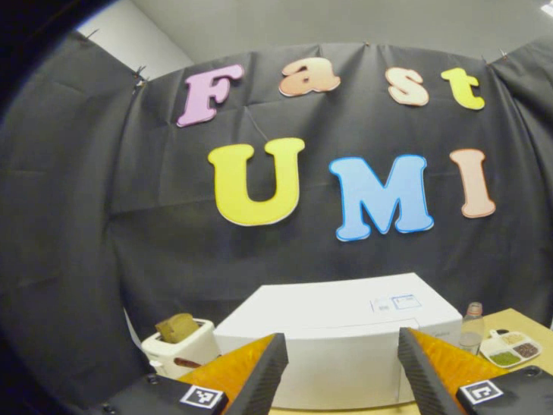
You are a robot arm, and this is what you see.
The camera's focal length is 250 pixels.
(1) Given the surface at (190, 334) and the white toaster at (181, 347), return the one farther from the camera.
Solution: surface at (190, 334)
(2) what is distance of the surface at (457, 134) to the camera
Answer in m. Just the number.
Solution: 0.754
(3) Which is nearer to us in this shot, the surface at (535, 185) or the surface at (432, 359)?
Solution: surface at (432, 359)
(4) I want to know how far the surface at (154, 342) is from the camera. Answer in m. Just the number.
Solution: 0.478
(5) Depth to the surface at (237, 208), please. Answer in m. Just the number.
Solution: 0.823
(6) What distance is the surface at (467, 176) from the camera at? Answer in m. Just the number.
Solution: 0.708
